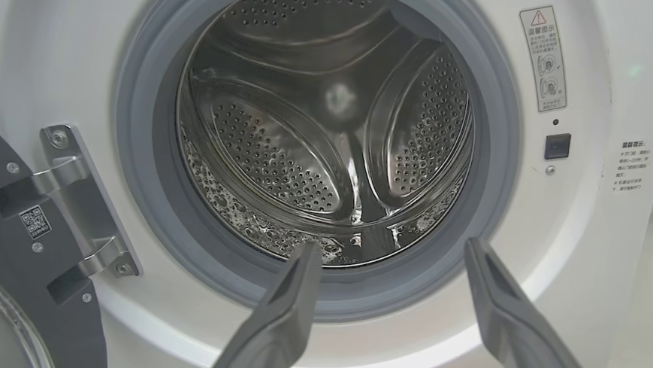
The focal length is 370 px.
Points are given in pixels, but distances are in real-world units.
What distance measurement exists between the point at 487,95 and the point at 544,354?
0.870 feet

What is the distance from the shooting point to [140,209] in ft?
1.143

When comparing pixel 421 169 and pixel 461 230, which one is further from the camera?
pixel 421 169

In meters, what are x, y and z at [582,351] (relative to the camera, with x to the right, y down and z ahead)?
(0.291, 0.191, 0.366)

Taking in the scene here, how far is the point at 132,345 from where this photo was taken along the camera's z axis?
39.6 centimetres

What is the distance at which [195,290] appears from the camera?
382mm

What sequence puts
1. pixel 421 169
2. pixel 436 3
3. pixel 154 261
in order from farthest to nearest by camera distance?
pixel 421 169 > pixel 154 261 > pixel 436 3

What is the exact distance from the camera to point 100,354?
0.322 m

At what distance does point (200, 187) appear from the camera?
407 mm

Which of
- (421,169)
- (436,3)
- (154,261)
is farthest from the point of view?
(421,169)

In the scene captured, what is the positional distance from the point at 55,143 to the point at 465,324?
41.0cm

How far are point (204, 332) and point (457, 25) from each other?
0.371 m

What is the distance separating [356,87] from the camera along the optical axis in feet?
2.064

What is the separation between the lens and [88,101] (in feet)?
1.026

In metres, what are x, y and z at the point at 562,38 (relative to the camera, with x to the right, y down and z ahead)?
(0.184, -0.115, 0.269)

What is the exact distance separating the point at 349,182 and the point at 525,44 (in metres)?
0.455

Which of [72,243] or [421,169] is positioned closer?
[72,243]

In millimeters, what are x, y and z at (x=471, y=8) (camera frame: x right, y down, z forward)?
(107, -130, 267)

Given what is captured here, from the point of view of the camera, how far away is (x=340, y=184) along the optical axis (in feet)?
2.317

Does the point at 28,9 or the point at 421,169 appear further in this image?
the point at 421,169

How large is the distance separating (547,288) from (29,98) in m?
0.482

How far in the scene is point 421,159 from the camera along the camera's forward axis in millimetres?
685

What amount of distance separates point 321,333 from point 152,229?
0.648ft
